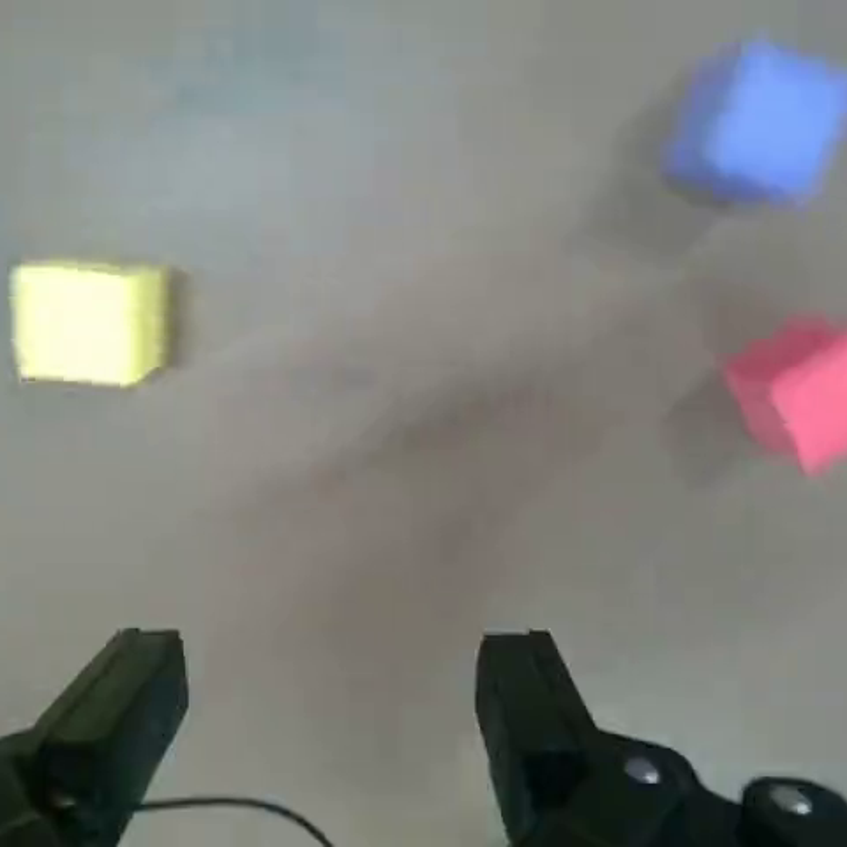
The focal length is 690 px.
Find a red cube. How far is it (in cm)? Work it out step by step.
Pixel: (810, 389)
Edges: (782, 328), (845, 455)
Span in the image = √((845 - 782)² + (455 - 328)²) = 142 px
Physical span ≈ 8.8 cm
Depth = focal length · physical span / span in the image = 690 · 8.8 / 142 = 42.8 cm
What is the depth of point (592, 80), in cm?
39.3
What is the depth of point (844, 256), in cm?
42.7
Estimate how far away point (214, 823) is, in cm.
54.9
